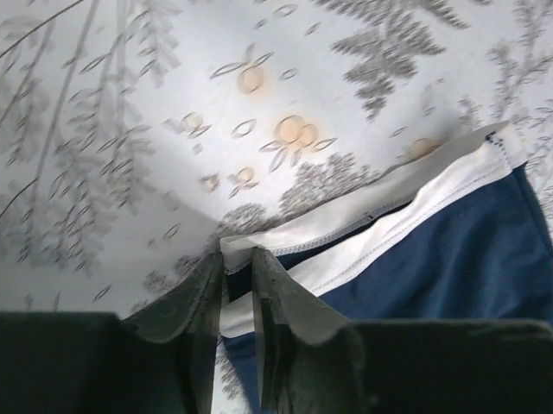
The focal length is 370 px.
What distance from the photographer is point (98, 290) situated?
0.456 ft

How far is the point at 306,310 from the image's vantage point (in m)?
0.084

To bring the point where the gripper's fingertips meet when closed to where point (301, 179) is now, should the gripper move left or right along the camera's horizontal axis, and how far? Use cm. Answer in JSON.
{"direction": "right", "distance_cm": 2.5}

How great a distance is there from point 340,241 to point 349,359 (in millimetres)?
124

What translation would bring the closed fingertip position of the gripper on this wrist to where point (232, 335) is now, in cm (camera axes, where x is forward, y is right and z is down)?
(0.8, -0.4, 3.4)

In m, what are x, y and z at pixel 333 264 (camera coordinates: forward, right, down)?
(0.154, 0.023, 0.024)

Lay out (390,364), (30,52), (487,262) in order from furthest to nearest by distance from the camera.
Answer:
1. (487,262)
2. (30,52)
3. (390,364)

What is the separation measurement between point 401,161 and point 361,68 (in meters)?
0.043

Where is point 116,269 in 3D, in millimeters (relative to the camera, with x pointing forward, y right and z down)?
(139, -62, 24)

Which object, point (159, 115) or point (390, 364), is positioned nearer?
point (390, 364)

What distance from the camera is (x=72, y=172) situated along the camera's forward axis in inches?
4.93

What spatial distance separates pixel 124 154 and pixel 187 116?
0.087ft

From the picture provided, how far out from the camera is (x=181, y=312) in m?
0.080

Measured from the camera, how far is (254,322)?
5.95 inches

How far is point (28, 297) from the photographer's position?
13.2 centimetres

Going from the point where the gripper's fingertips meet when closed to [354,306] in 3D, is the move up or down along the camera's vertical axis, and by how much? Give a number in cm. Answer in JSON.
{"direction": "down", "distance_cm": 2.5}

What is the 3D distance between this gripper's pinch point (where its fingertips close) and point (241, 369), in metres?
0.056

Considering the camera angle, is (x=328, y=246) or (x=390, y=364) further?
(x=328, y=246)

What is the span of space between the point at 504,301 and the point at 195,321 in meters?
0.173

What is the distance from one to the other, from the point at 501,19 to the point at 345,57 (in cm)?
7.0

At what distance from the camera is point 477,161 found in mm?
150

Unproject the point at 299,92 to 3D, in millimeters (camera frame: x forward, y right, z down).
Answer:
(142, 8, -43)

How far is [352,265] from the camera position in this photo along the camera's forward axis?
0.517 feet

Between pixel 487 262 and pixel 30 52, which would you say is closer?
pixel 30 52

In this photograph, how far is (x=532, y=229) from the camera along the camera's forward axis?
0.184 meters

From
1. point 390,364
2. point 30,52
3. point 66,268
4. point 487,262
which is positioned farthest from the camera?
point 487,262

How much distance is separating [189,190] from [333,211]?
2.34 inches
